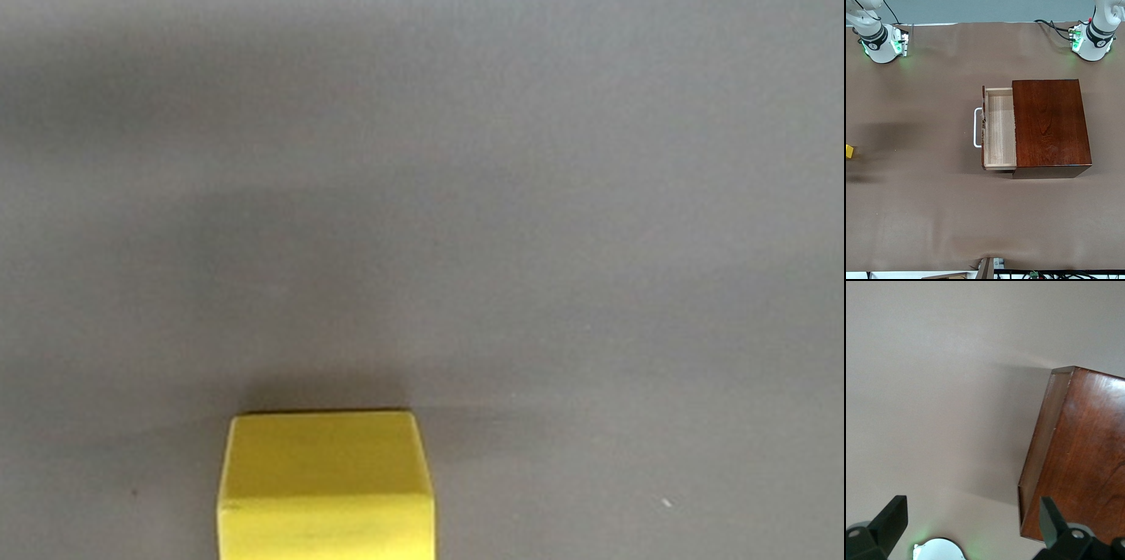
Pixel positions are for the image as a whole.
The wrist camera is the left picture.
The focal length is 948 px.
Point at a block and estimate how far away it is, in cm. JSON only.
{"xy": [328, 544], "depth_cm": 21.8}
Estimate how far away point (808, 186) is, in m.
0.240
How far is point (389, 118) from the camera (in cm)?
23.9
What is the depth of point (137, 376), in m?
0.260
